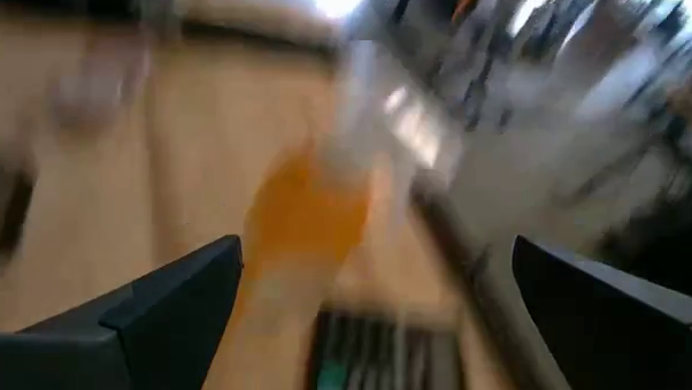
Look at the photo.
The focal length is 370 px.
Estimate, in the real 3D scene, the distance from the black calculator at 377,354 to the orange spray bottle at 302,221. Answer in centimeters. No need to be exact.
17 centimeters
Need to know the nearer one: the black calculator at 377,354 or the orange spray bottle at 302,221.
the orange spray bottle
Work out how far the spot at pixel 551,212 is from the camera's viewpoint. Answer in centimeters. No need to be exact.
221 centimeters
